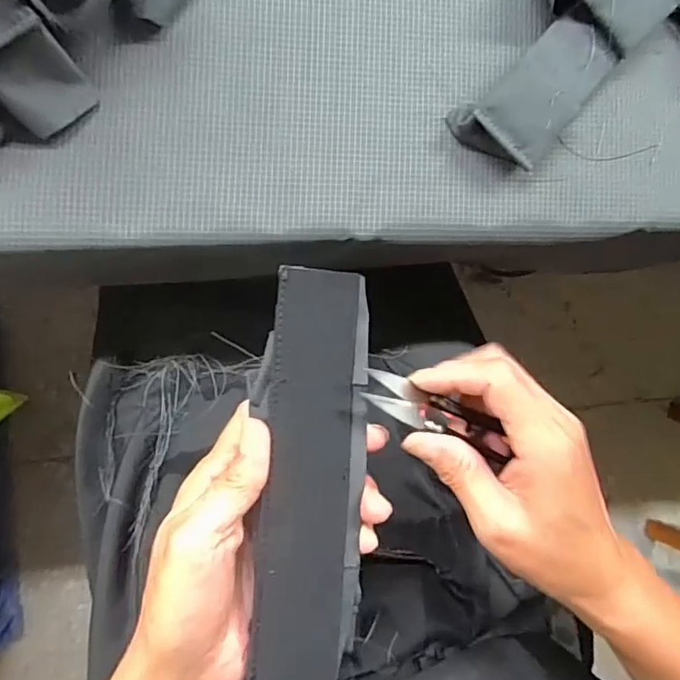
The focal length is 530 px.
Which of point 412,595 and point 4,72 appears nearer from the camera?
point 4,72

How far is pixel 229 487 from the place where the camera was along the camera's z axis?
22.6 centimetres

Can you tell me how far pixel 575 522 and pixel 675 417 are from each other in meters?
1.12

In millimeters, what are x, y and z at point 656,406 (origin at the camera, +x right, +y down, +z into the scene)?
(717, 149, 1177)

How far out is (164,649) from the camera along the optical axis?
0.718 feet

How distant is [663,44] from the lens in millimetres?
310

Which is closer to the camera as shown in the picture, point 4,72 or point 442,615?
point 4,72

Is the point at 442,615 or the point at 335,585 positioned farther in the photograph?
the point at 442,615

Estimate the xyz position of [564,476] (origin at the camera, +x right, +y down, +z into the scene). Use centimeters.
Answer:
(9.2, 5.5, 21.6)

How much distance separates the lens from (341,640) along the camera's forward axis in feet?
0.81

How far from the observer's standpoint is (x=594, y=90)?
0.988 feet

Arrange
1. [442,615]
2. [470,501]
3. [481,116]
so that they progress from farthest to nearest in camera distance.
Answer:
[442,615] → [481,116] → [470,501]

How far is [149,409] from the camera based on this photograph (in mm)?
391

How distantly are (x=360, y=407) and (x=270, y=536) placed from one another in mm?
66

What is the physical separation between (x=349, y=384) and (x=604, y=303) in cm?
105.7

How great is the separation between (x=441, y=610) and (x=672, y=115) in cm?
33.2

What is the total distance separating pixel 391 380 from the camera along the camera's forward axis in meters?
0.25

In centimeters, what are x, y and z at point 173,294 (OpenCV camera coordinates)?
(-12.9, -3.7, 42.2)

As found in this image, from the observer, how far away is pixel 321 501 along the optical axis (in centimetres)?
24.0

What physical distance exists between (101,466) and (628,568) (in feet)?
1.13

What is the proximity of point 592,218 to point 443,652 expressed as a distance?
26.0 centimetres

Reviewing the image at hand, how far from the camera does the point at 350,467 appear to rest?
0.796 ft

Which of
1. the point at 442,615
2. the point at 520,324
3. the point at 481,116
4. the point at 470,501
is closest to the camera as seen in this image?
the point at 470,501
